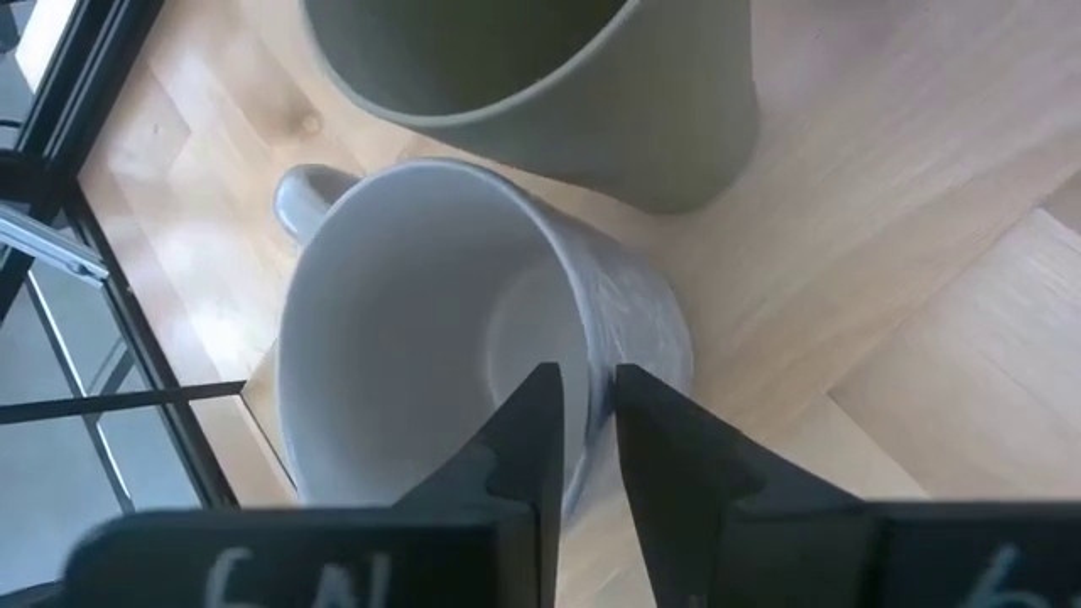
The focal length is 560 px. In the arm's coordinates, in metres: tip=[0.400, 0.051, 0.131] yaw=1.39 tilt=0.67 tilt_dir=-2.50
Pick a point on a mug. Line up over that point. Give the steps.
Mug: at (460, 286)
Spot straight below the gripper: (711, 378)
Gap right in the image ≈ -0.065 m
Gap up in the image ≈ 0.029 m
Image right, in the arm's axes = (cos(yaw), sin(yaw)) = (cos(1.39), sin(1.39)) = (0.180, 0.984)
Image up, in the arm's axes = (-sin(yaw), cos(yaw)) = (-0.984, 0.180)
Move = gap right · image right + gap up · image up = -0.065 · (0.180, 0.984) + 0.029 · (-0.984, 0.180) = (-0.040, -0.059) m
Goal = tip + move = (0.400, 0.051) + (-0.040, -0.059) = (0.360, -0.008) m
Distance to move = √((-0.040)² + (-0.059)²) = 0.071 m
Lined up already (within 0.02 m)? 0.071 ≥ 0.02, so no
